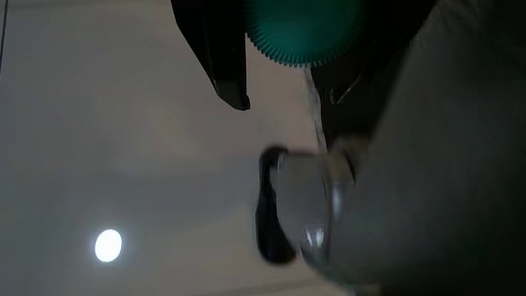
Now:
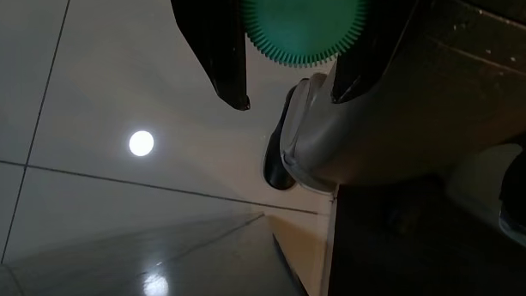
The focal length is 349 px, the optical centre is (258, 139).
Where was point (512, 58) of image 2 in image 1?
moved
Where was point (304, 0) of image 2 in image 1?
moved
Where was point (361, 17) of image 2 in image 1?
on the gripper
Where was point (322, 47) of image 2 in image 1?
on the gripper
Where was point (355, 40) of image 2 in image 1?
on the gripper
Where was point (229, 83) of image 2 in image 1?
on the gripper
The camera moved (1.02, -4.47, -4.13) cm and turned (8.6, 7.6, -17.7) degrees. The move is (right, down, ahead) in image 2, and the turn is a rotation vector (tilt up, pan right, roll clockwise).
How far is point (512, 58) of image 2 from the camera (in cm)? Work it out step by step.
In image 1: it moved, so can't triangulate
Depth ≈ 8.4 cm
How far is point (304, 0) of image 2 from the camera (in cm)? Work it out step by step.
In image 1: it moved, so can't triangulate
Depth ≈ 7.2 cm
